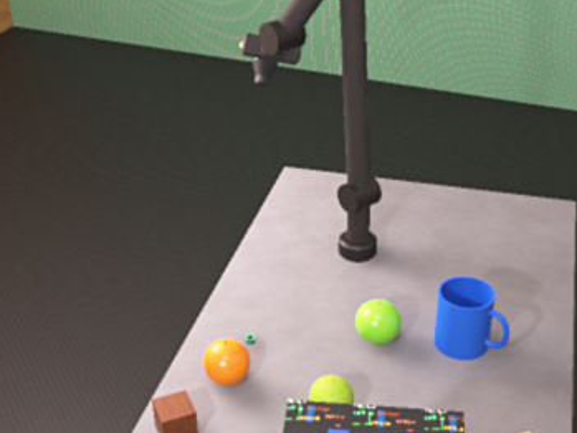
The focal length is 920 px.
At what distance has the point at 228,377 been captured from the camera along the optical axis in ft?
4.668

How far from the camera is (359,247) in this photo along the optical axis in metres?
1.728

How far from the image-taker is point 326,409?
0.995 meters

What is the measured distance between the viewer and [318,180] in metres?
2.016

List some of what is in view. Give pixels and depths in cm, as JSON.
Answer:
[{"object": "block", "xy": [176, 418], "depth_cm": 132.3}]

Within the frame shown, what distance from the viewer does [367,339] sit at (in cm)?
151.8

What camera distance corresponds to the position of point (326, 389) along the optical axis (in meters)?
1.362
